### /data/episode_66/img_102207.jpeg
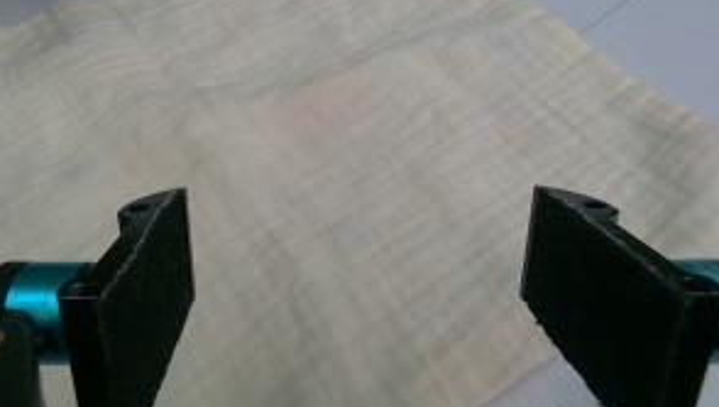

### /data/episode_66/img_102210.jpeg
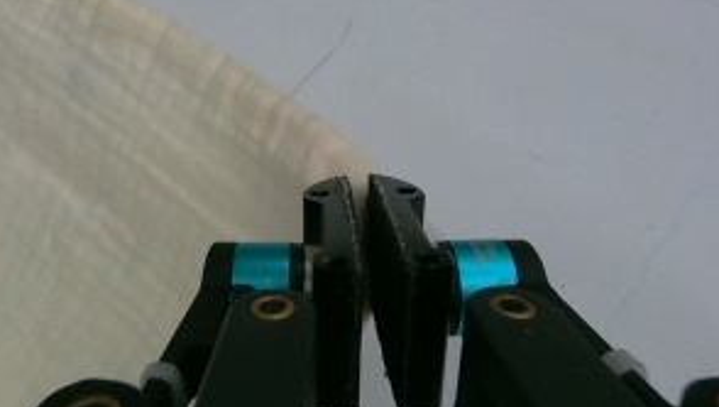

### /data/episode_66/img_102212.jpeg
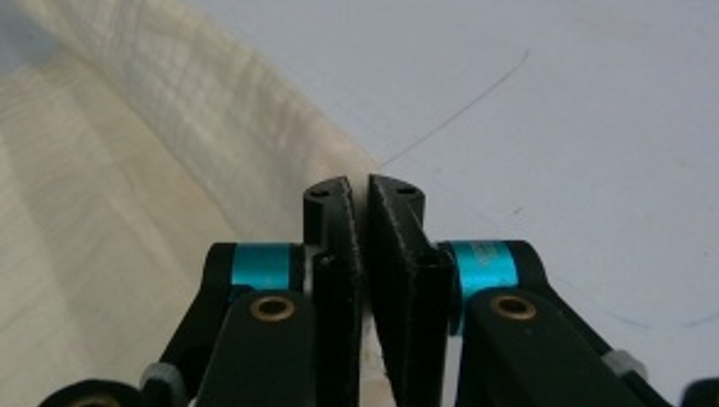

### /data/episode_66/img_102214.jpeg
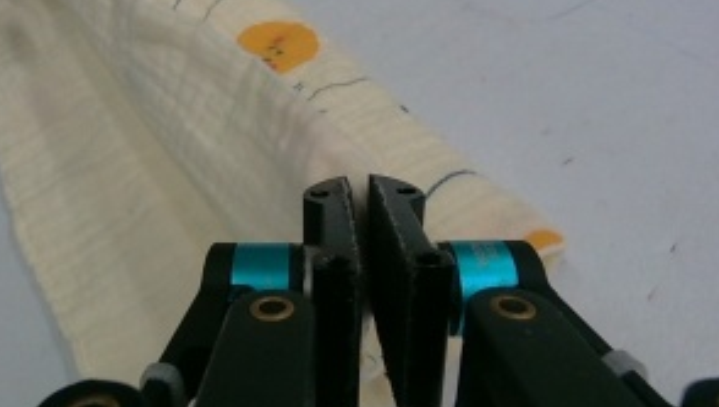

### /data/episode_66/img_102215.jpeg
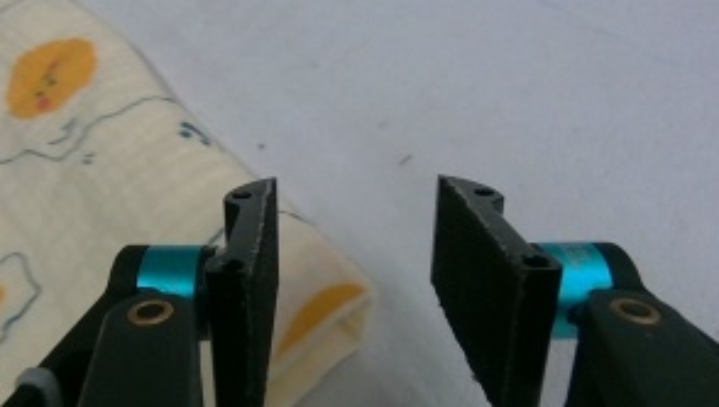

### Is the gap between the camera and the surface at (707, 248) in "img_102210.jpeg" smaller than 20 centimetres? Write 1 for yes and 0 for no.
1

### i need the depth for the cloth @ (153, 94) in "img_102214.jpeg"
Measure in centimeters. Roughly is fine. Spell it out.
twenty centimetres

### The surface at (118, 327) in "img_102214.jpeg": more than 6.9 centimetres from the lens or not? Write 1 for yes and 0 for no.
1

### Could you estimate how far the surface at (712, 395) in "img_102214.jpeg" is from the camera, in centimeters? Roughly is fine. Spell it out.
six centimetres

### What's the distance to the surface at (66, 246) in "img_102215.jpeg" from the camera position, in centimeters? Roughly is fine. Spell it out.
fifteen centimetres

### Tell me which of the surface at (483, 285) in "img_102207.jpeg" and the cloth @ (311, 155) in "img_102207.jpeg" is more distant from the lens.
the cloth @ (311, 155) in "img_102207.jpeg"

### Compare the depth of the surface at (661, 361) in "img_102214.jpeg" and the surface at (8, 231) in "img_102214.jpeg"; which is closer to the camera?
the surface at (661, 361) in "img_102214.jpeg"

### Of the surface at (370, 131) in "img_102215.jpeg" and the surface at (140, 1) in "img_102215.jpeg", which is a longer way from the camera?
the surface at (140, 1) in "img_102215.jpeg"

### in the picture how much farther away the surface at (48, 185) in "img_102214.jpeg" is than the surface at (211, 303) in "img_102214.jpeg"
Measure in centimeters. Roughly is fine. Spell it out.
twelve centimetres

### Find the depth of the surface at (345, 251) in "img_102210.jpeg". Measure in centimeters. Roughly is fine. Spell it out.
eight centimetres

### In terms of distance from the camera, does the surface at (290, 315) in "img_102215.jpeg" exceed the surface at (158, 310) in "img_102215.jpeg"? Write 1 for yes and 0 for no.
1

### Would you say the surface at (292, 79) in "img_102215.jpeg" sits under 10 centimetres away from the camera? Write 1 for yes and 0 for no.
0

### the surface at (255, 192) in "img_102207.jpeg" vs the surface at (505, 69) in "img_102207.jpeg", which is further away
the surface at (505, 69) in "img_102207.jpeg"

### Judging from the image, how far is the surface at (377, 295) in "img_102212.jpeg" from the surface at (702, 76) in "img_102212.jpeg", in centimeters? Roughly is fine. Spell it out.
twenty-four centimetres

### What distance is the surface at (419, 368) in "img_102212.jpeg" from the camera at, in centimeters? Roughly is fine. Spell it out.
eight centimetres

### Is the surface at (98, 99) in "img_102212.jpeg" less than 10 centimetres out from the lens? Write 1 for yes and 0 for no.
0

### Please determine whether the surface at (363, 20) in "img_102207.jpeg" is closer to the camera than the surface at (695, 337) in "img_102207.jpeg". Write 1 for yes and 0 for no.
0

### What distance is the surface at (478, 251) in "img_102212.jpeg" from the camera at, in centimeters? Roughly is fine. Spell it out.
nine centimetres

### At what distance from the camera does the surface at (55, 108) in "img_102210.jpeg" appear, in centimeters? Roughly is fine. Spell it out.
nineteen centimetres

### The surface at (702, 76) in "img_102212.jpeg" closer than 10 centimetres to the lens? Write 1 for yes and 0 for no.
0

